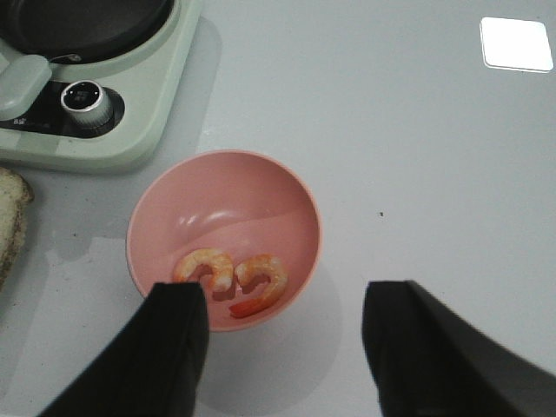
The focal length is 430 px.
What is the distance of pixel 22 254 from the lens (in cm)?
35.2

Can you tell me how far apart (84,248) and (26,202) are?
5.7 cm

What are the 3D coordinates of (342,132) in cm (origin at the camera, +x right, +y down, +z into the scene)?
(6.4, -6.3, 40.8)

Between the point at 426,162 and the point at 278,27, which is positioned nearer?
the point at 426,162

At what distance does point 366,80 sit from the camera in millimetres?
437

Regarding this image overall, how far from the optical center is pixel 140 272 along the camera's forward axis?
29.0 cm

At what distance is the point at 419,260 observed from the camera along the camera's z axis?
35.0 cm

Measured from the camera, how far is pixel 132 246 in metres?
0.293

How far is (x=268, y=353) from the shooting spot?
318 millimetres

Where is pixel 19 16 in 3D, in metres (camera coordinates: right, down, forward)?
(-0.233, -0.166, 0.393)

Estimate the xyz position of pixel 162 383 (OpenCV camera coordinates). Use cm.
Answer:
(-2.0, 3.3, 7.6)

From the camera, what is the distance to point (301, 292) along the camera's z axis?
0.279m

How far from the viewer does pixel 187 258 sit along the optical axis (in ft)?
1.093

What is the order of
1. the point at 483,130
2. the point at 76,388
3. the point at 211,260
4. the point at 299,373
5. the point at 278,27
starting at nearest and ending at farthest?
the point at 76,388, the point at 299,373, the point at 211,260, the point at 483,130, the point at 278,27

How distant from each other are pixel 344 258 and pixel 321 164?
91mm

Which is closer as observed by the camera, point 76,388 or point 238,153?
point 76,388

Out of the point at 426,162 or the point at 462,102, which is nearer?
the point at 426,162

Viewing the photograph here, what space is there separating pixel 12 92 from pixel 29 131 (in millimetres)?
41

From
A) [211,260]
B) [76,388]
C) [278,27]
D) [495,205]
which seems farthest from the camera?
[278,27]

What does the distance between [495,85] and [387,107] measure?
0.374 ft

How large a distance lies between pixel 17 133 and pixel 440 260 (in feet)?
1.145

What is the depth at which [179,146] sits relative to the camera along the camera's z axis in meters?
0.400

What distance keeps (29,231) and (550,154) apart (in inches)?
18.29
